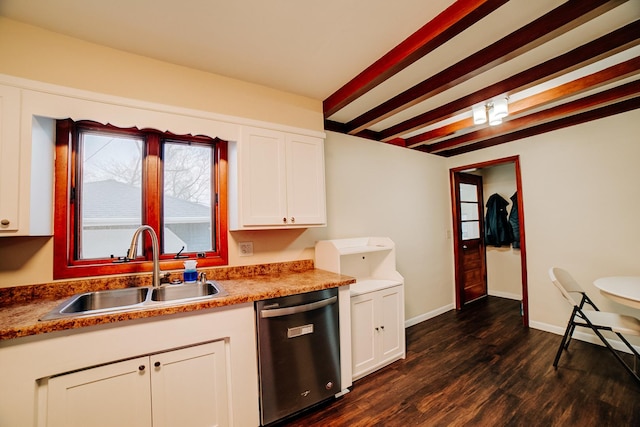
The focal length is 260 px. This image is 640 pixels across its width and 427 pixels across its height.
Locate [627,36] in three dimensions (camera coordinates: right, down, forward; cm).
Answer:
(185, -106, 156)

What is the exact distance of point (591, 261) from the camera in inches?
109

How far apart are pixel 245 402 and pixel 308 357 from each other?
0.46m

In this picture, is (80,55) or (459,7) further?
(80,55)

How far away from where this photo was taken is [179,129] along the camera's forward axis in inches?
72.9

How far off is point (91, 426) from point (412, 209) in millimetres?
3484

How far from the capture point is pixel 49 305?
4.75 ft

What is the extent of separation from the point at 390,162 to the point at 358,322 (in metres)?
2.05

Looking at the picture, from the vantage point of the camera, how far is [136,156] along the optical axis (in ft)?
6.44

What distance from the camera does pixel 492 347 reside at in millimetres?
2711

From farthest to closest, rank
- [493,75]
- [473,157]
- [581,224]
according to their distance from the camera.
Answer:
1. [473,157]
2. [581,224]
3. [493,75]

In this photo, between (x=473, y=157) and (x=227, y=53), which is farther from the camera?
(x=473, y=157)

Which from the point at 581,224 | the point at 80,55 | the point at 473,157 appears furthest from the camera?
the point at 473,157

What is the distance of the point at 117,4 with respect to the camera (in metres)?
1.40

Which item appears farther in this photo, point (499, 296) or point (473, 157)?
point (499, 296)

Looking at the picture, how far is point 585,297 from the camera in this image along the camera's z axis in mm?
2418

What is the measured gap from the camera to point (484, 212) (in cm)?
462

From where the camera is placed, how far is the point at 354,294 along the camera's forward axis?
221 cm

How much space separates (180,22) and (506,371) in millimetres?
3611

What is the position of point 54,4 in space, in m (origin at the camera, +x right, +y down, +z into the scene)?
(-1.43, -1.13, 1.40)

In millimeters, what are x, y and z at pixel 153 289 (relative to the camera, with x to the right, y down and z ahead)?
(-1138, 520, 1770)

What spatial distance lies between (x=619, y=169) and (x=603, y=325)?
1627 mm

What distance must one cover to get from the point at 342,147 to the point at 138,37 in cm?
193
